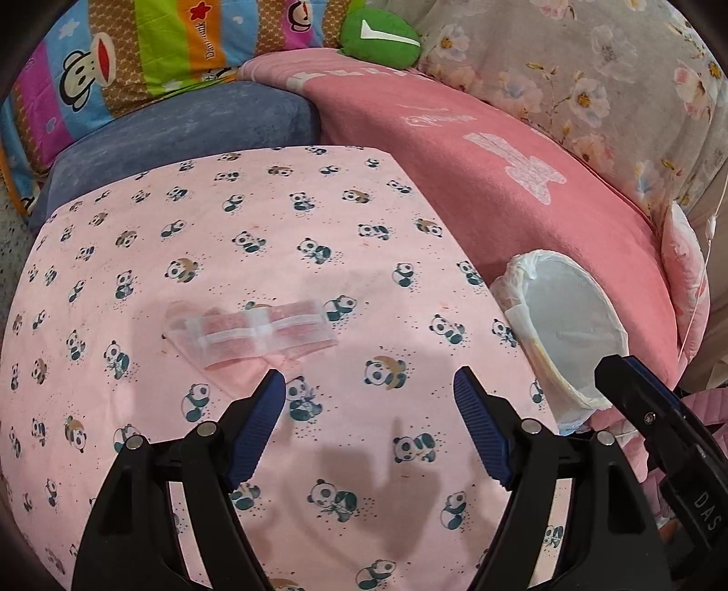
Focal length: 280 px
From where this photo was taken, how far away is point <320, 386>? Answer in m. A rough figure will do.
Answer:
about 0.20m
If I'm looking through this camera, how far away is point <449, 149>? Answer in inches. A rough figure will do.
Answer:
about 17in
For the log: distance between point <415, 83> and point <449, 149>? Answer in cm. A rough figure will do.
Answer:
about 50cm
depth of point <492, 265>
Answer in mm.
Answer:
about 468mm
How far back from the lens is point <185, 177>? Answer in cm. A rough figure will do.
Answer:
about 30cm
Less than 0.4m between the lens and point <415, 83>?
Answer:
no
